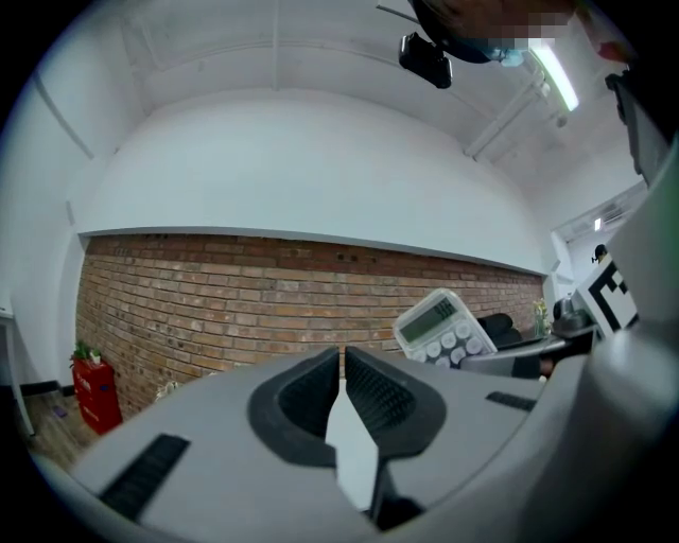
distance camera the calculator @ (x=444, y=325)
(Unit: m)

0.160 meters

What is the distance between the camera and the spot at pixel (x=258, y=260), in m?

0.743 meters

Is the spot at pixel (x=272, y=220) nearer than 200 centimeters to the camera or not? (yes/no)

Yes

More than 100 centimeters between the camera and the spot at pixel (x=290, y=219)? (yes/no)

No

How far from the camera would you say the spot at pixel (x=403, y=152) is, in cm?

100.4 centimeters

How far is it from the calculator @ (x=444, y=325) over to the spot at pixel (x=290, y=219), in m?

0.687 meters

